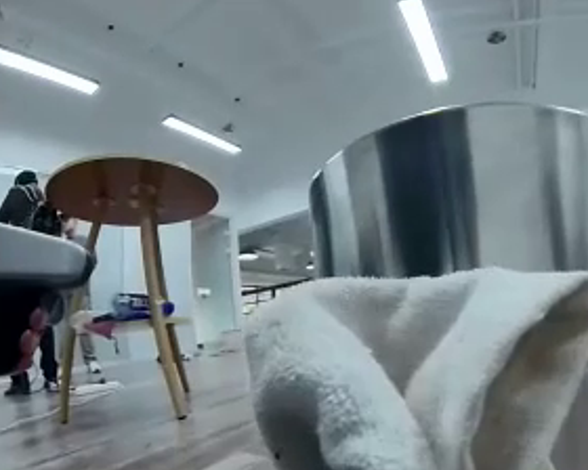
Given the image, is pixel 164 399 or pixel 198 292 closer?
pixel 164 399

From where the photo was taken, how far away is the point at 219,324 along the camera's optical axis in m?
5.959

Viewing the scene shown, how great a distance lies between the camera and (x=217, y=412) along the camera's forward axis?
0.865 meters

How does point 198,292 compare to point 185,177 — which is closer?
point 185,177

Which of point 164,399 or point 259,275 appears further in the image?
point 259,275

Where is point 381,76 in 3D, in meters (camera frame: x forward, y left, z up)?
(4.473, -1.064, 2.298)

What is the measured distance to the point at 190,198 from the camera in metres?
1.245

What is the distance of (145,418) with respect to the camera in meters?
0.872

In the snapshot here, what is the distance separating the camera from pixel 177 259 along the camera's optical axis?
5245 mm

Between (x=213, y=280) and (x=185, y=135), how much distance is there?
2469 millimetres

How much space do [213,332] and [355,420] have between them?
6386 millimetres

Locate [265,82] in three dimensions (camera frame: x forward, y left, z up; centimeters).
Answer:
(484.3, 49.4, 216.7)

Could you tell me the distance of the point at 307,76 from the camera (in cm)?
467.6

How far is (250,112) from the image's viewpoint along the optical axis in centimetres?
545.7

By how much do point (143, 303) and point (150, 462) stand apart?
20.59 inches

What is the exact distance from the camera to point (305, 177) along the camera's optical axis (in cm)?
565.5

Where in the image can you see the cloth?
(450, 401)

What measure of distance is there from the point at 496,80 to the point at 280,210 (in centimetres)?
401.4
